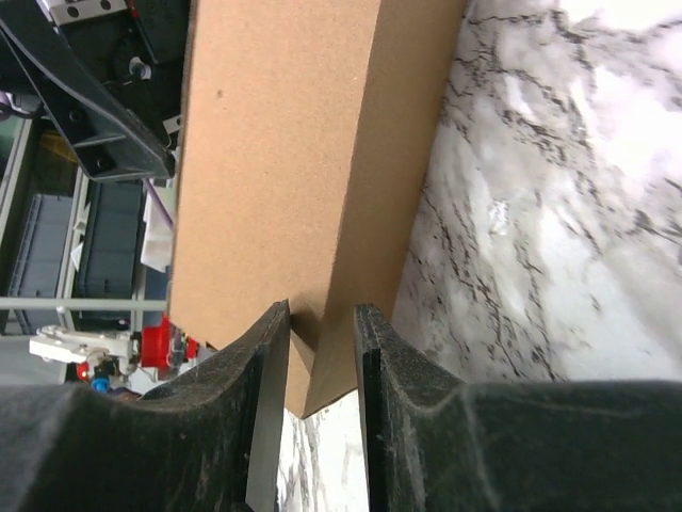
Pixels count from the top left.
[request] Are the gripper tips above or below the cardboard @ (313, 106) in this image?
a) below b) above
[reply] a
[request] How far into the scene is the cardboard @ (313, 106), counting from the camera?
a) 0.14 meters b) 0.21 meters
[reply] a
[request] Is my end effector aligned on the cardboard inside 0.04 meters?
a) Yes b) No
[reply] b
